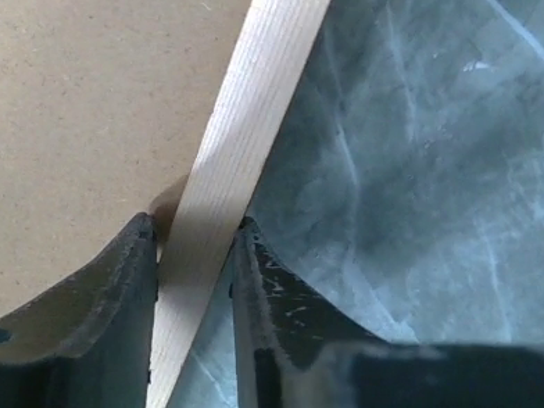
what is distance between point (324, 260) and point (482, 229)
(in centimetres) Format: JSON
Answer: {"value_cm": 3.9}
Is point (2, 238) farther from the camera than point (264, 49)? Format: JSON
Answer: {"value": true}
What's the camera's distance to point (14, 218)? (in centimetres) Format: JSON
Answer: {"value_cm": 16.2}
So how far away from us is point (85, 77) in this picture? (in centimetres) Format: JSON
Answer: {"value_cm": 14.2}
What depth does the camera see point (412, 199) at? (in centimetres) Format: JSON
Answer: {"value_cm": 14.9}
From this vantage point, how far off is point (482, 229)? (in centimetres) Format: JSON
Answer: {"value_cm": 15.0}
